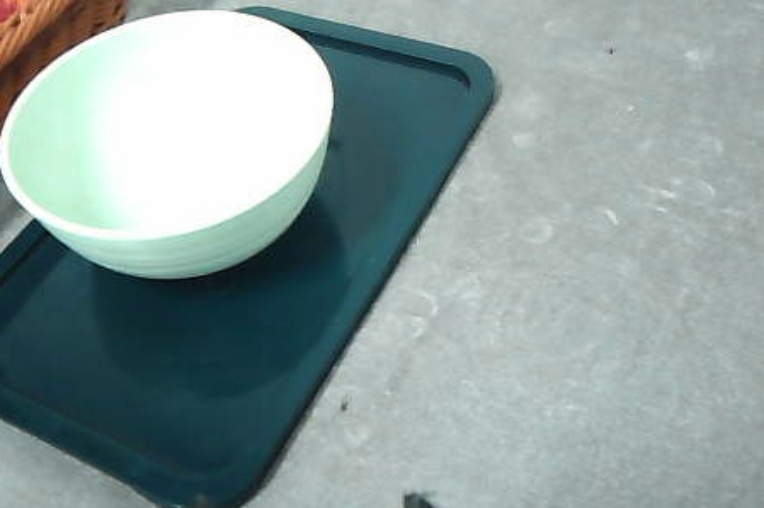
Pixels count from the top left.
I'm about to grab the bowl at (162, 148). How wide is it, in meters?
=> about 0.128 m
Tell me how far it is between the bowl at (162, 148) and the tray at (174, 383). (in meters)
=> about 0.119 m
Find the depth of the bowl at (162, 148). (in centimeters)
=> about 35.7 cm
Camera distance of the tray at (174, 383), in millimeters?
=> about 306 mm
